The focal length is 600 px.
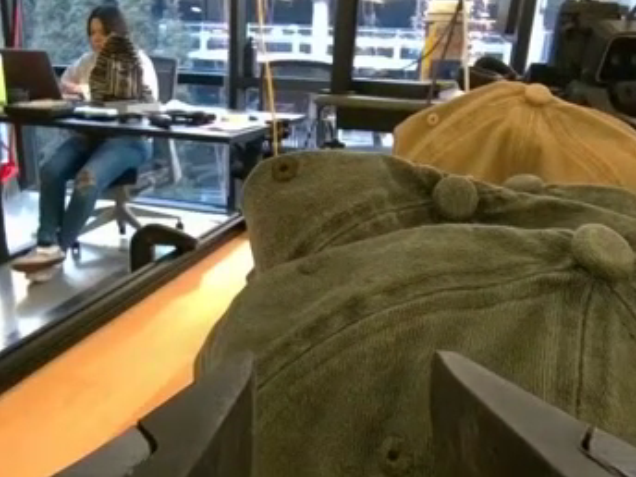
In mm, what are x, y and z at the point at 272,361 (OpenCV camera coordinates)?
(-11, 29, 142)

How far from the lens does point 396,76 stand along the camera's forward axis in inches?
54.05

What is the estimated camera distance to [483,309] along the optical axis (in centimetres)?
14.7

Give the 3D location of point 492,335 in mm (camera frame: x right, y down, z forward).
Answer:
(41, 23, 143)

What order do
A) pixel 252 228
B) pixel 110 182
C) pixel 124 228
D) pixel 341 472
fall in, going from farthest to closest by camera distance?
1. pixel 124 228
2. pixel 110 182
3. pixel 252 228
4. pixel 341 472

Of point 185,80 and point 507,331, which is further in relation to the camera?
point 185,80

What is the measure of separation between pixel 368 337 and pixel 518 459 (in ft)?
0.230

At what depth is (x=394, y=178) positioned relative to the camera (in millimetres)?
217

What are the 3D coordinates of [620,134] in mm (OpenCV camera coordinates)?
(202, -69, 411)

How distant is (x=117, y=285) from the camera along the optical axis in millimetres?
562

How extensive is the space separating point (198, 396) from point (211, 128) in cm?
212.9

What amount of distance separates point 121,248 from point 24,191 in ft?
3.655

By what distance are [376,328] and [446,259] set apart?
0.029m

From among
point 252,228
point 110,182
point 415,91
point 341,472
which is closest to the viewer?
point 341,472

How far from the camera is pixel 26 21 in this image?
372.6 centimetres

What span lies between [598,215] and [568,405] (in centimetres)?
10.4

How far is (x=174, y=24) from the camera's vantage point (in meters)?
3.595

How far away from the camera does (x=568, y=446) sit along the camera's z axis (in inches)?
2.71

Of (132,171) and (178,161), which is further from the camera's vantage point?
(178,161)

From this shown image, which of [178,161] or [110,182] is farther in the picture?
[178,161]

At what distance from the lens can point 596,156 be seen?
401mm

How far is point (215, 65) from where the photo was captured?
3.636 m
